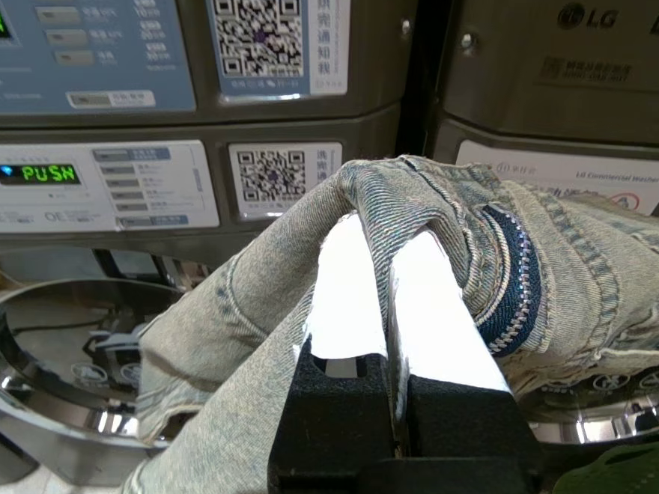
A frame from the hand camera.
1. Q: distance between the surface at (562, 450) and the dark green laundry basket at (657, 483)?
39.7 centimetres or so.
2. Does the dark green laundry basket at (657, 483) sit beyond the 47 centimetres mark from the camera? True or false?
True.
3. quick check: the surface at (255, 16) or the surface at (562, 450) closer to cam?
Going with the surface at (255, 16).
